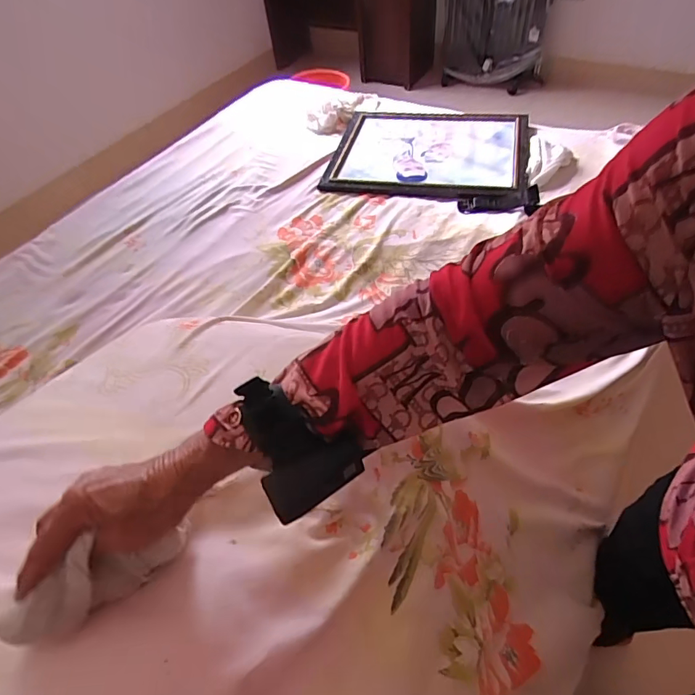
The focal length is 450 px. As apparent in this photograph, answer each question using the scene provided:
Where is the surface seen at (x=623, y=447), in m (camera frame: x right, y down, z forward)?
(0.474, 0.172, 0.739)

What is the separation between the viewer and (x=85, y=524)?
302mm

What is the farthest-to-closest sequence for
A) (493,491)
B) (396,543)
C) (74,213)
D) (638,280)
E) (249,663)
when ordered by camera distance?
(74,213) > (493,491) > (396,543) > (249,663) > (638,280)

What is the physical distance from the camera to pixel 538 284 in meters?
0.240

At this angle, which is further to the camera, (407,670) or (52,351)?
(52,351)

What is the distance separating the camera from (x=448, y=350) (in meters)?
0.300

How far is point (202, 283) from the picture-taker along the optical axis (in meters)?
1.141

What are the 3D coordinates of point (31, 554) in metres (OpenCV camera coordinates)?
(-0.207, 0.137, 0.304)

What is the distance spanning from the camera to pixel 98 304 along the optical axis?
3.779 feet

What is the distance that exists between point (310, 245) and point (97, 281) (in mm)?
545

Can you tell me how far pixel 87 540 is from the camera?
12.14 inches

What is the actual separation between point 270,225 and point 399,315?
1.085m

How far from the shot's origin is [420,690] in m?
0.373

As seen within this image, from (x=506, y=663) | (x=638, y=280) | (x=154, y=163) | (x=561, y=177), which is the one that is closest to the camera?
(x=638, y=280)

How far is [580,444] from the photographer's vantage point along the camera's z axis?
0.725m

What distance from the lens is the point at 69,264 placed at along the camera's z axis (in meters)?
1.286

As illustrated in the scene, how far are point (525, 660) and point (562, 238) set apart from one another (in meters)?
0.498

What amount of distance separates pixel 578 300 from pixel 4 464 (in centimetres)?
53.9

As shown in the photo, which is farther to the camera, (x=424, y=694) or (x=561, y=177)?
(x=561, y=177)

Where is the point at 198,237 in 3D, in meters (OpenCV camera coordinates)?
(-0.407, -0.300, 1.311)

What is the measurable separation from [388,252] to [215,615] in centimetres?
97.5

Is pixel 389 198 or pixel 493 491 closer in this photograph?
pixel 493 491

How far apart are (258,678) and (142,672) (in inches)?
3.02
